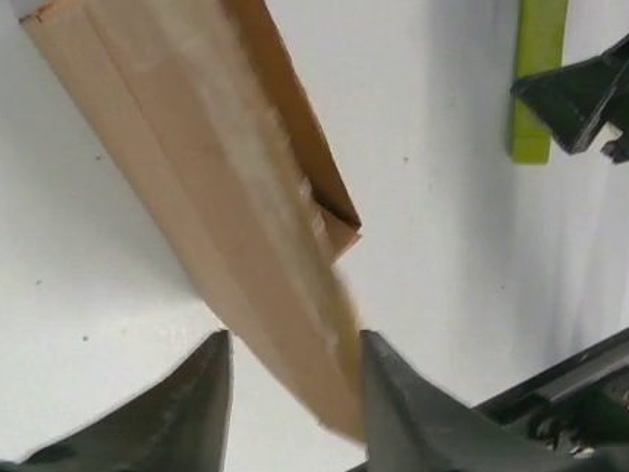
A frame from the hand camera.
1. Where along the depth axis is the spot at <27, 239>, counting from the camera?
Options: 0.575 m | 0.281 m | 0.402 m
0.281 m
2. Is it the case that the spot at <321, 62> is closer to the camera than the spot at <66, 289>?
Options: No | Yes
No
3. How far away does the spot at <138, 312> sit from the point where this was shot?
Options: 0.067 m | 0.148 m | 0.712 m | 0.324 m
0.324 m
4. how much further back is the spot at <323, 100> compared to the spot at <21, 101>
Options: 0.276 m | 0.099 m | 0.166 m | 0.460 m
0.099 m
5. what is distance of the spot at <497, 63> to the camera
Options: 0.452 m | 0.200 m | 0.301 m
0.452 m
6. From the spot at <21, 101>, how far is the spot at <497, 63>?
Options: 0.174 m | 0.343 m | 1.322 m | 0.673 m
0.343 m
7. Not the pixel distance, the real one: how far is the spot at <321, 62> from the spot at <66, 289>?
Options: 0.092 m | 0.201 m
0.201 m
